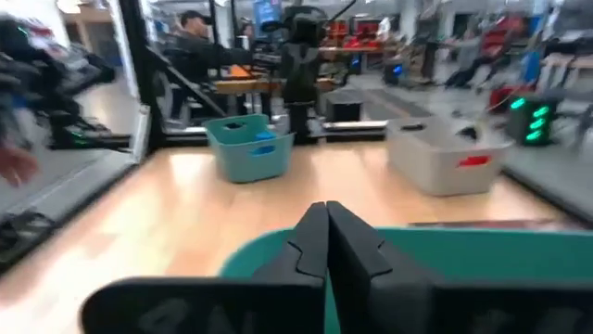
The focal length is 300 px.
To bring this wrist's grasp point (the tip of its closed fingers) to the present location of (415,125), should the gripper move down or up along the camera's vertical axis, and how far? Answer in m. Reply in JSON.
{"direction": "up", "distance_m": 0.101}

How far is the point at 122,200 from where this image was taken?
0.492m

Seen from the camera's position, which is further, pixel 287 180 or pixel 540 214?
pixel 287 180

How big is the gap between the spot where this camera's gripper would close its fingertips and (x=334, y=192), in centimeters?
39.5

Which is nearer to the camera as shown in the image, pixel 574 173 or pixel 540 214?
pixel 540 214

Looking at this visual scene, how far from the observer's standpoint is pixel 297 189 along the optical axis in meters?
0.513

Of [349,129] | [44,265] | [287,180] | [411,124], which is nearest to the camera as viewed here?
[44,265]

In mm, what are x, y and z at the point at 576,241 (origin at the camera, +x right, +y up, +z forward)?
(172, -47, 182)

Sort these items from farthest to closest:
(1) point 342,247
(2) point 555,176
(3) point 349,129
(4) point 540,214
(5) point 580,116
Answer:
(5) point 580,116 → (2) point 555,176 → (3) point 349,129 → (4) point 540,214 → (1) point 342,247

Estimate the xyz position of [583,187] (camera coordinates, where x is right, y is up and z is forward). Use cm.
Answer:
(210.3, -17.2, 216.8)

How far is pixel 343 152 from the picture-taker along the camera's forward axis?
67.3 centimetres

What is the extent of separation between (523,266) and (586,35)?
421.9 cm

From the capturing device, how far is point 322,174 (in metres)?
0.566

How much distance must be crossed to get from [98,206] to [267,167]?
0.282 metres

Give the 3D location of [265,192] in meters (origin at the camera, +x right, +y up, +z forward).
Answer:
(-0.050, -0.047, 0.506)

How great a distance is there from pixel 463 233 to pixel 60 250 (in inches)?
17.63

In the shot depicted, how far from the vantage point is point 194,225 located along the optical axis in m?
0.421

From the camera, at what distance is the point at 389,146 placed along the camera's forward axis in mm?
577

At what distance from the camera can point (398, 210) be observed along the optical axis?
444mm

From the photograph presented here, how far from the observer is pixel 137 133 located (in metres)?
0.676

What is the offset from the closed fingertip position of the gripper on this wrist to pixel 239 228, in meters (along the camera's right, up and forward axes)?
(-0.087, -0.069, 0.302)

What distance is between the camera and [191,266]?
34.4cm

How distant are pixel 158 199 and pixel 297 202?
0.229 meters

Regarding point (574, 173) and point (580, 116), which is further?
point (580, 116)

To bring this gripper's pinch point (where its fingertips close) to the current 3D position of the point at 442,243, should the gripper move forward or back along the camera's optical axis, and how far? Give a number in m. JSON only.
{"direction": "forward", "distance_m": 0.080}

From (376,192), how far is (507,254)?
308 millimetres

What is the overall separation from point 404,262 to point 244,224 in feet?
1.227
